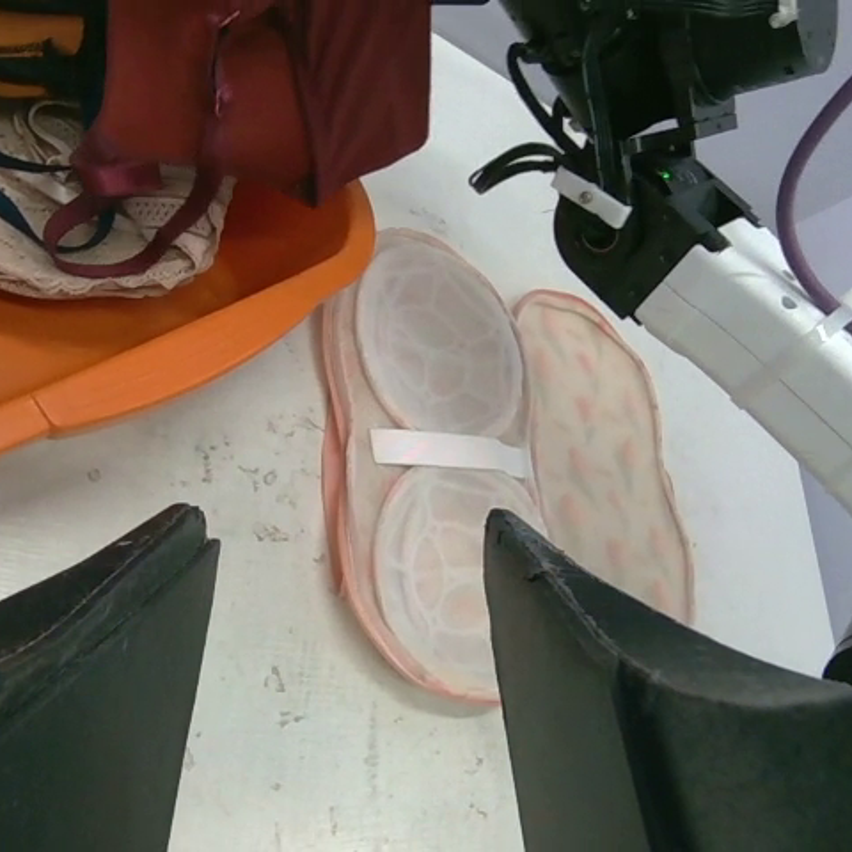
Tell me how much farther the gripper must advance to line up with the bag at [261, 89]. Reply in plain English.

Approximately 8.7 in.

Give the horizontal offset in the image from the fingertips to the bag at [261, 89]. Reply in plain English.

1.6 in to the left to line up with the bag at [261, 89].

